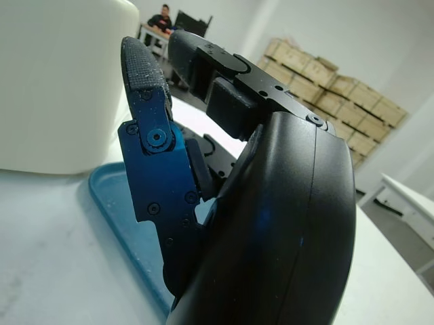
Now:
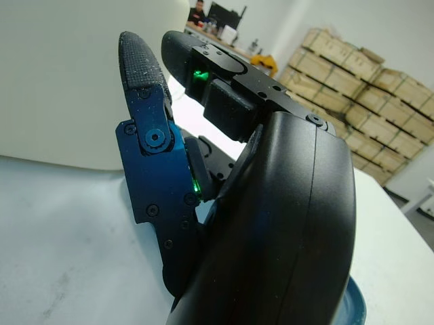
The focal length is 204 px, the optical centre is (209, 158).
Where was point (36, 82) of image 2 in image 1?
out of view
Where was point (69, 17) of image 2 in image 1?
[17, 21]
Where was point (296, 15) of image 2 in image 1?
[259, 26]
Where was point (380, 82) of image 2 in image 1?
[335, 87]
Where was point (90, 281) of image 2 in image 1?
[45, 284]
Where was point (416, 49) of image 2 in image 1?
[366, 57]
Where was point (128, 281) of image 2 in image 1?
[86, 282]
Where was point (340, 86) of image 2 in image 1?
[301, 92]
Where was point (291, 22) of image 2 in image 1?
[254, 32]
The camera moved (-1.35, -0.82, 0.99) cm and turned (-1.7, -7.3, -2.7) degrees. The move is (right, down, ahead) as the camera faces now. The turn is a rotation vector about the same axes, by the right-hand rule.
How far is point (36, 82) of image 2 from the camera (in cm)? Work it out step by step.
In image 1: out of view, so can't triangulate
Estimated depth ≈ 14.1 cm
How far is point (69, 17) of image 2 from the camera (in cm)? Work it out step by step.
In image 1: (17, 21)
Lens distortion: too large to triangulate
Estimated depth ≈ 12.6 cm
